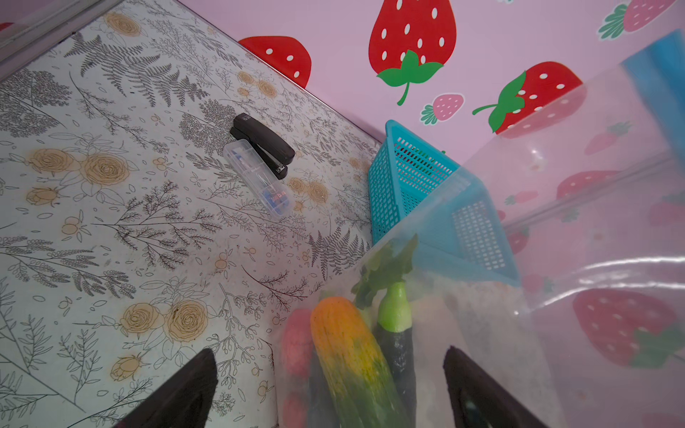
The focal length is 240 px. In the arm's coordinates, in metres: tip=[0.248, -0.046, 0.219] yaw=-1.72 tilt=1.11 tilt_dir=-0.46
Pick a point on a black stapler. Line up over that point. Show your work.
Black stapler: at (277, 153)
Spot straight below the gripper: (221, 377)
Offset right in the picture ≈ 0.011 m
Offset up in the picture ≈ 0.271 m
Picture right, in the arm's axes = (cos(yaw), sin(yaw)) = (cos(-1.72), sin(-1.72)) = (-0.149, -0.989)
Picture up, in the arm's axes = (-sin(yaw), cos(yaw)) = (0.989, -0.149)
Move = offset right × picture right + offset up × picture up = 0.011 × (-0.149, -0.989) + 0.271 × (0.989, -0.149) = (0.266, -0.051) m
Goal = tip + move = (0.248, -0.046) + (0.266, -0.051) = (0.514, -0.097) m
Length of the move = √(0.266² + (-0.051)²) = 0.271 m
Lined up to begin with (within 0.02 m)? 0.271 ≥ 0.02, so no
